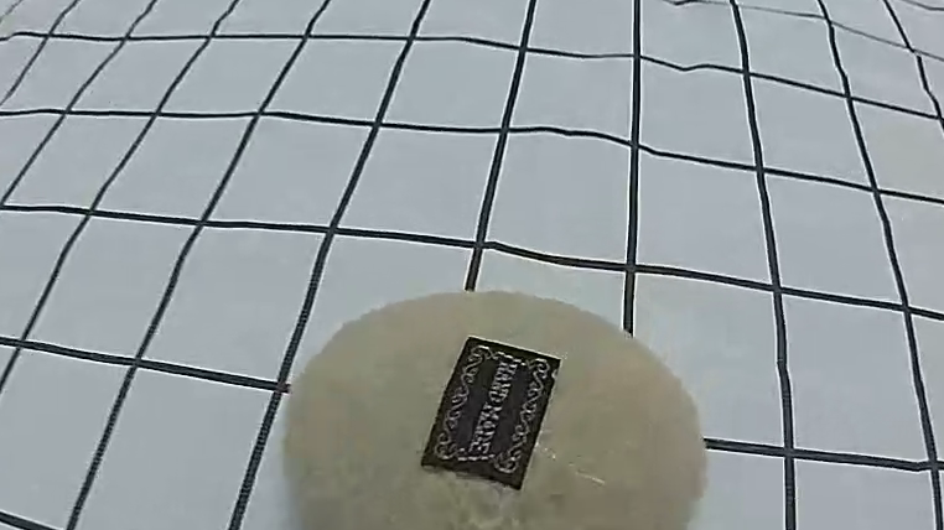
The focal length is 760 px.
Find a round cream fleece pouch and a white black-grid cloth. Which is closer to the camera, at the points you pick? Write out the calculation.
Round cream fleece pouch: pixel (497, 466), depth ≈ 11.3 cm
White black-grid cloth: pixel (255, 46), depth ≈ 25.4 cm
Comparison: 11.3 < 25.4
Answer: round cream fleece pouch
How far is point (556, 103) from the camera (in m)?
0.23
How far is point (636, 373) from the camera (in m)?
0.12
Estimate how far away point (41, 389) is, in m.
0.17
